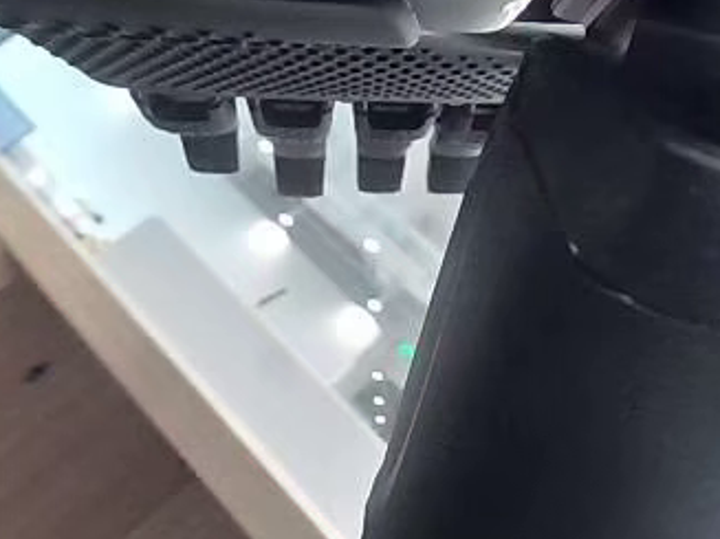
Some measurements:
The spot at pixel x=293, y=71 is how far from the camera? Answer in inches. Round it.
3 in

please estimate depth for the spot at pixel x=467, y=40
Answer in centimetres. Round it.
8 cm

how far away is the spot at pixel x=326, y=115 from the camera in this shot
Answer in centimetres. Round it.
13 cm

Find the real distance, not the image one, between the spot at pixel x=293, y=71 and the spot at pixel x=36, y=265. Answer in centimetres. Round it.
19 cm

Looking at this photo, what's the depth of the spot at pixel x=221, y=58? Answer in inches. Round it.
3 in

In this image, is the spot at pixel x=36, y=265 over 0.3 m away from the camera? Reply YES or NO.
NO

